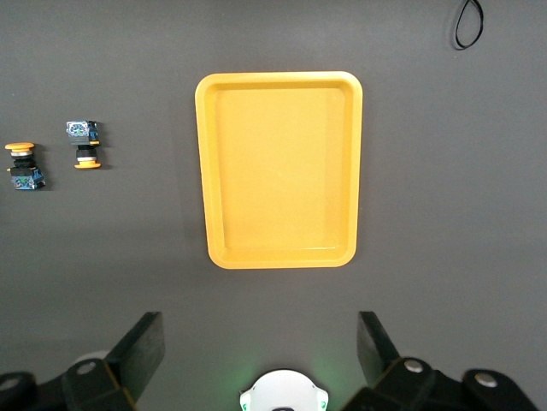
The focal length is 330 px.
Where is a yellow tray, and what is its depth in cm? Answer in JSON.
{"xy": [279, 133], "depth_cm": 56.4}
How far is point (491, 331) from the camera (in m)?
0.68
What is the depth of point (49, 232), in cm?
61.9
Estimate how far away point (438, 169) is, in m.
0.58
